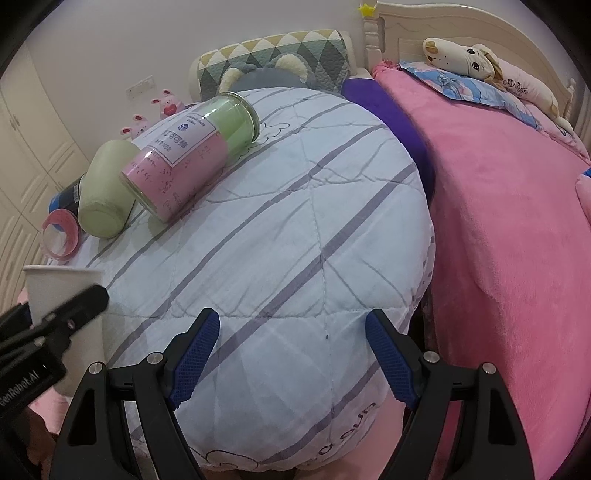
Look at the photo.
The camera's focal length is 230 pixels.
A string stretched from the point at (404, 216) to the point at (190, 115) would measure 7.7 in.
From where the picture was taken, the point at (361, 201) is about 6.0 in away.
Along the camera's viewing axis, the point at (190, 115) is 6.4 in out.
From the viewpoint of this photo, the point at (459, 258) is 14.3 in away.
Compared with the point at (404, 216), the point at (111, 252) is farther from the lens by 1.5 in.
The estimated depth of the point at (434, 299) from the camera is 18.3 in.
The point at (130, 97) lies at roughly 35.1 in from the camera.
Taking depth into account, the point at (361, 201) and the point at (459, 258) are 14.0 in apart.
